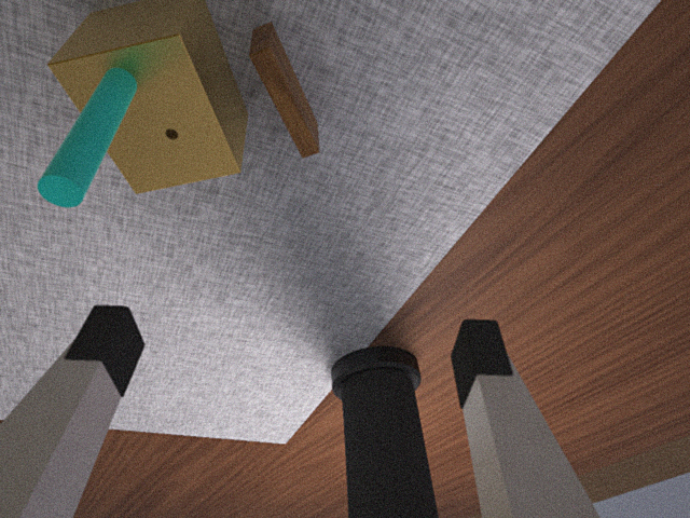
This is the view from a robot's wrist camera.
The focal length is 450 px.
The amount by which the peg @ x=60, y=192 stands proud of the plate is 6.7 centimeters.
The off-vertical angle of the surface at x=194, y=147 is 90°.
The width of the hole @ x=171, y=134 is 0.5 centimeters.
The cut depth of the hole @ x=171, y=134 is 0.6 centimeters.
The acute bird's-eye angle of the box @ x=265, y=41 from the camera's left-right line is 70°.
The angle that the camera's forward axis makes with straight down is 47°.
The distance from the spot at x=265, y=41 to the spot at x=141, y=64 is 5.4 centimeters.
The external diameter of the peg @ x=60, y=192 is 1.2 centimeters.
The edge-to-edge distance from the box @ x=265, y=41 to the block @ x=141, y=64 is 1.7 centimeters.
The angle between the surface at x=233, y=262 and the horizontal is 0°.
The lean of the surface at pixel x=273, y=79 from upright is 90°.
